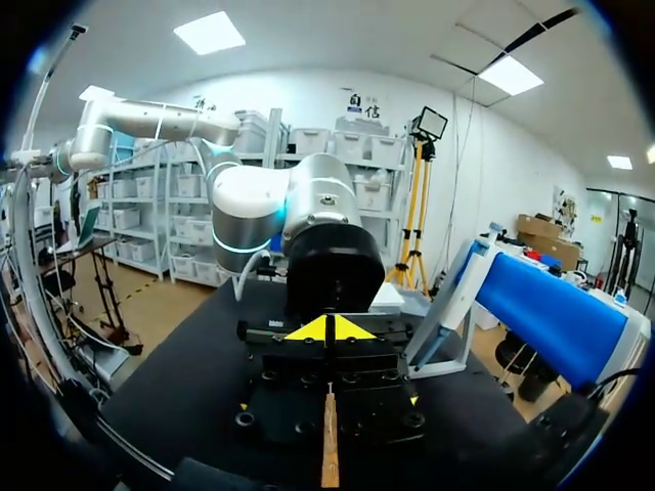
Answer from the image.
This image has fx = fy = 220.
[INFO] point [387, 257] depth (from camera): 198.4 centimetres
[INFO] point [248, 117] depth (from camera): 161.7 centimetres
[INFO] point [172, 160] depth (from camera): 170.5 centimetres
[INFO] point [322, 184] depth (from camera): 25.7 centimetres
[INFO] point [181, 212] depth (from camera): 223.1 centimetres
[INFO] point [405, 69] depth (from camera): 177.1 centimetres
